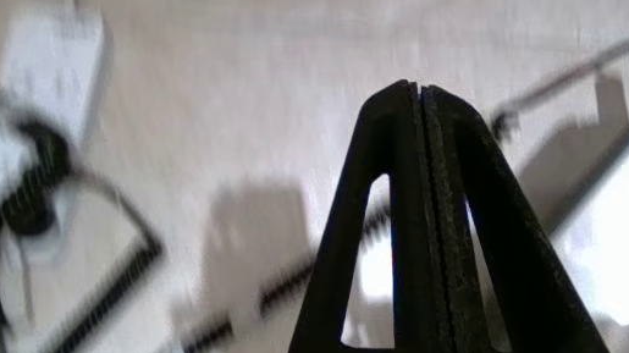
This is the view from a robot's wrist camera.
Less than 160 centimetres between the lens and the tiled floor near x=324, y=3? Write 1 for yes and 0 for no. 1
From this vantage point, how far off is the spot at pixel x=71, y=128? 73.0 centimetres.
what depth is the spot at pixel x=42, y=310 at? 72.4 centimetres.
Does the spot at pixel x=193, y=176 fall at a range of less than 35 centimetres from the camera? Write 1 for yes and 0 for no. 0
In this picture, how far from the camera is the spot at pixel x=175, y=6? 75.5 centimetres.
